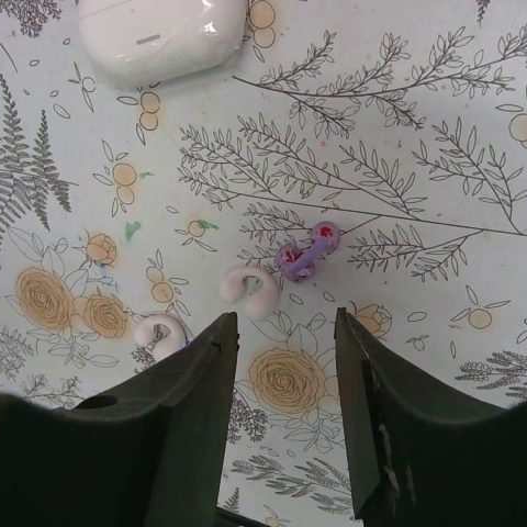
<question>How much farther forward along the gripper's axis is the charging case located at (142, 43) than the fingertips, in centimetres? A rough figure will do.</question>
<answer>Roughly 8cm ahead of the tips.</answer>
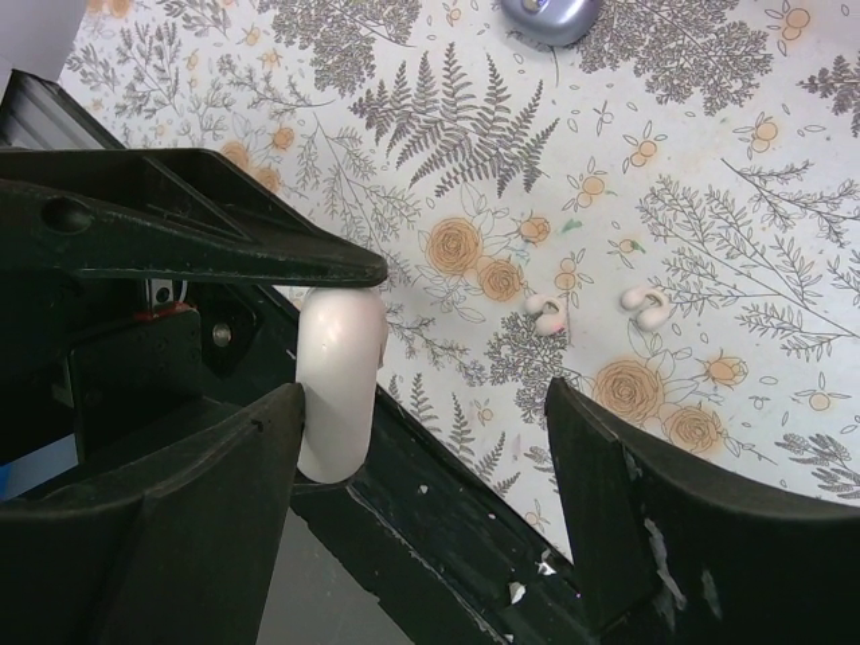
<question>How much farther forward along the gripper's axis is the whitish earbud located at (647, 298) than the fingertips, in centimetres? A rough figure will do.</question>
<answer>Roughly 13cm ahead of the tips.</answer>
